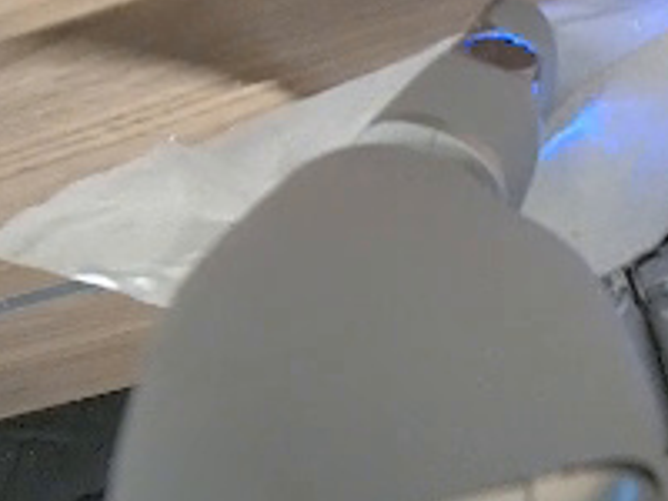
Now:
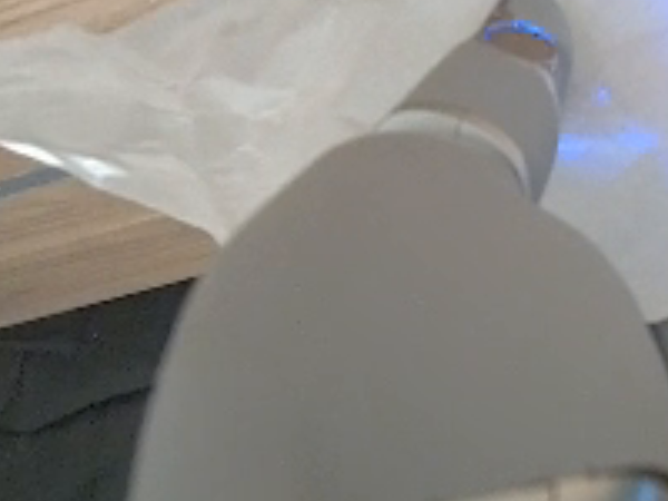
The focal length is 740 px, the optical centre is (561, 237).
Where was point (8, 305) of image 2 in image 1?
[8, 400]
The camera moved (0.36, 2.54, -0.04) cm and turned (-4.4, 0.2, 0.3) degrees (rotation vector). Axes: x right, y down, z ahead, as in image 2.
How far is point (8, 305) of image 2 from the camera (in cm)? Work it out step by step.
Same point in image 1: (8, 400)
Lens distortion: small, but non-square pixels can throw off triangulation
Depth by eye: about 58.4 cm
